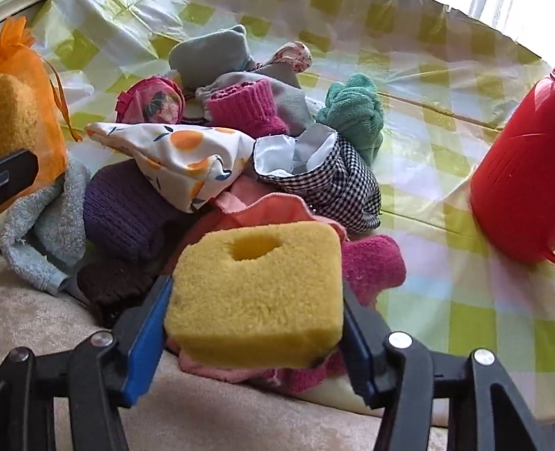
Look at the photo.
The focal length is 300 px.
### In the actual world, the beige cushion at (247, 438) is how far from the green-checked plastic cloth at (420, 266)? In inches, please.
7.4 in

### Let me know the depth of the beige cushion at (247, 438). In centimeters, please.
11.1 cm

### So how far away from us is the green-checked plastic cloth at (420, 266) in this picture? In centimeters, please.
23.2 cm

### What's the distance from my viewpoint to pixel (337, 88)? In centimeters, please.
28.5 cm

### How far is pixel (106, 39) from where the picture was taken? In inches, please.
13.5 in

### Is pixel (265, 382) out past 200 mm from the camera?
no

